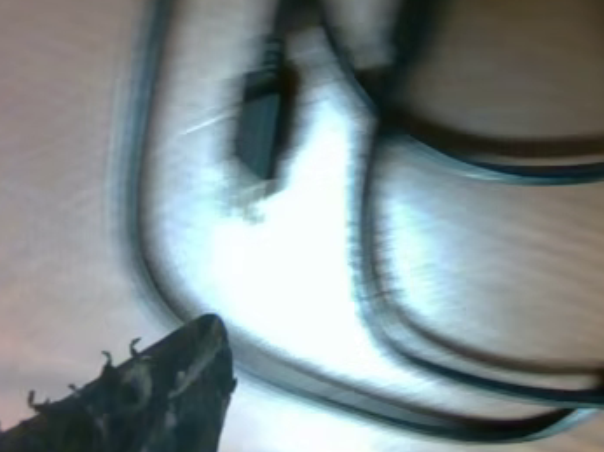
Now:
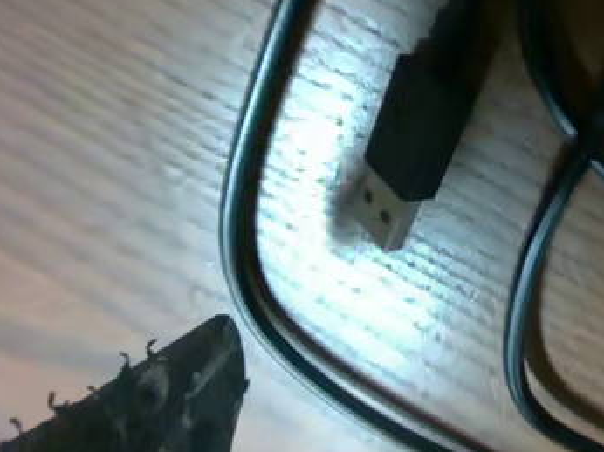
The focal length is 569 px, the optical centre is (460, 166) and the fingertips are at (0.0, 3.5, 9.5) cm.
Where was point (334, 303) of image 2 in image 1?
[229, 283]
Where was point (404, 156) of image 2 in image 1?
[258, 147]
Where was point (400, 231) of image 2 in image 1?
[260, 205]
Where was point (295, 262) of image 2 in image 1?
[194, 254]
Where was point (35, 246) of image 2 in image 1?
out of view
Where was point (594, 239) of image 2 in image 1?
[411, 192]
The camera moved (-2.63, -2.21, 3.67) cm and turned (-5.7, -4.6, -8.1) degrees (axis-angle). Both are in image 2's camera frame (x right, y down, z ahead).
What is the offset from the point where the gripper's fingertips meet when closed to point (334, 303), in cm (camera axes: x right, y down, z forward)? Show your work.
In image 1: (229, 283)
Lens distortion: small
Corrected for the turn = (229, 283) rotated by (5.7, 4.6, 8.1) degrees = (273, 194)
Disparity in y = 194 - 303 = -109 px
Pixels from centre = 194 - 166 = 28 px
Depth = (focal length * move down - pixels from centre * move ahead) / disparity = (569 * (-2.21) - 28 * 3.67) / (-109) = (-1257.49 - 102.76) / (-109) = -1360.25 / (-109) = 12.5 cm
Right of the camera = (x - centre x) * depth / focal length = (334 - 460) * 12.5 / 569 = -2.8 cm
Down from the camera = (y - centre y) * depth / focal length = (303 - 166) * 12.5 / 569 = 3.0 cm
From the fingertips = (right, down, depth) - fingertips = (-2.8, 3.0, 12.5) - (0.0, 3.5, 9.5) = (-2.8, -0.5, 3.0) cm
Is that point where the fingertips would close? no
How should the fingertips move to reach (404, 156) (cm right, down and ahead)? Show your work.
In image 1: (258, 147)
Lens distortion: small
Corrected for the turn = (258, 147) rotated by (5.7, 4.6, 8.1) degrees = (315, 66)
Disparity in y = 66 - 156 = -90 px
Pixels from centre = 66 - 166 = -100 px
Depth = (focal length * move down - pixels from centre * move ahead) / disparity = (569 * (-2.21) - (-100) * 3.67) / (-90) = (-1257.49 - (-367)) / (-90) = -890.49 / (-90) = 9.9 cm
Right of the camera = (x - centre x) * depth / focal length = (404 - 460) * 9.9 / 569 = -1.0 cm
Down from the camera = (y - centre y) * depth / focal length = (156 - 166) * 9.9 / 569 = -0.2 cm
From the fingertips = (right, down, depth) - fingertips = (-1.0, -0.2, 9.9) - (0.0, 3.5, 9.5) = (-1.0, -3.7, 0.4) cm
Is that point where the fingertips would close? no
